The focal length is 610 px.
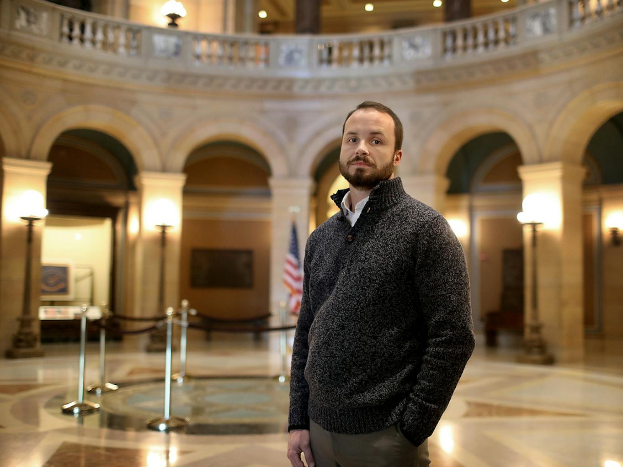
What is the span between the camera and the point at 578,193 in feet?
40.0

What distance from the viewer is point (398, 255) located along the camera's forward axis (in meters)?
2.04

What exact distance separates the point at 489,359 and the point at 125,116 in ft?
30.3

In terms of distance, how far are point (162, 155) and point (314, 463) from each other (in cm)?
1200

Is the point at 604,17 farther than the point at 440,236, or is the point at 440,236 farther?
the point at 604,17

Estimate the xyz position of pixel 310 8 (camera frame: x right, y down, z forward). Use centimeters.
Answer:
(-2, -558, 1508)

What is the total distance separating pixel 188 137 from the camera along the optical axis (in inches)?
539

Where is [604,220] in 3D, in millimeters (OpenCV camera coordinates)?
(7685, -330, 15991)

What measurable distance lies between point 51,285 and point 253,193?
5.89 metres

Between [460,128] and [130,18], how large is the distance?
9.43 m

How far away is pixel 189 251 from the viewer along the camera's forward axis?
1709 centimetres

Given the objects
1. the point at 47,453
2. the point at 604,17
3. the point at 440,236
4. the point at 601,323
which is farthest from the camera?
the point at 601,323

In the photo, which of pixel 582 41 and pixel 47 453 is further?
pixel 582 41

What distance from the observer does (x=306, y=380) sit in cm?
234

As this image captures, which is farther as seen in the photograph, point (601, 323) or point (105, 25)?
point (601, 323)

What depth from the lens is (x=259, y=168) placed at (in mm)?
17544

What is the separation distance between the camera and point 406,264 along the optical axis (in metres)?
2.03

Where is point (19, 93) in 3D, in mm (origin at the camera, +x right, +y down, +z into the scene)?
(-5809, -2777, 12083)

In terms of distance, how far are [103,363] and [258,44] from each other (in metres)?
8.66

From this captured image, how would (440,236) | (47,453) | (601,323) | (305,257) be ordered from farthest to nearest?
(601,323), (47,453), (305,257), (440,236)

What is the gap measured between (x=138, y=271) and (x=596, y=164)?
12037 mm

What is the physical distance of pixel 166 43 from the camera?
44.7ft

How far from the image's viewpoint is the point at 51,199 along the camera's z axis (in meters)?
15.5
